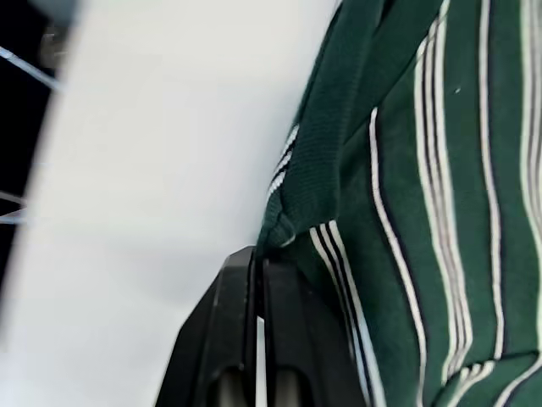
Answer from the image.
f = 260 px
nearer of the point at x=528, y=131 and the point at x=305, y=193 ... The point at x=305, y=193.
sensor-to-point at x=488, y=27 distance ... 4.7 inches.
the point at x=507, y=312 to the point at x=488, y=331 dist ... 0.5 inches.
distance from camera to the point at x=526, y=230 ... 4.9 inches.
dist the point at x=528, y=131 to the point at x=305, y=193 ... 4.7 inches.
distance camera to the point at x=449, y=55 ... 4.6 inches.
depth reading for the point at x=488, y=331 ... 5.1 inches.
